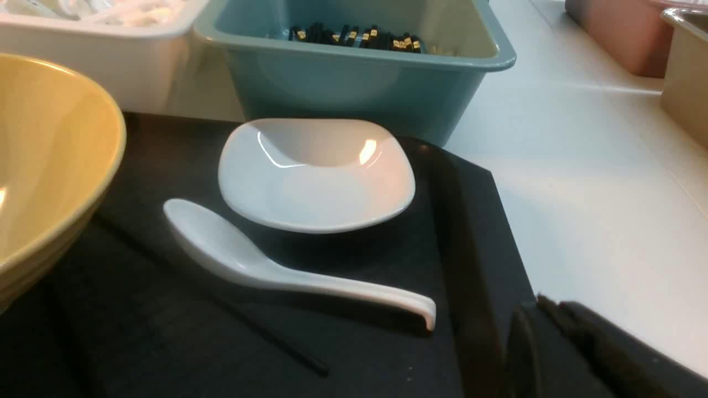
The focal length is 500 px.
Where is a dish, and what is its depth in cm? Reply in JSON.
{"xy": [316, 174], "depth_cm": 35.4}
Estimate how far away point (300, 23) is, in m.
0.57
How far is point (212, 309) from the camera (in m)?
0.26
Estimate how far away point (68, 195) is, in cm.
26.9
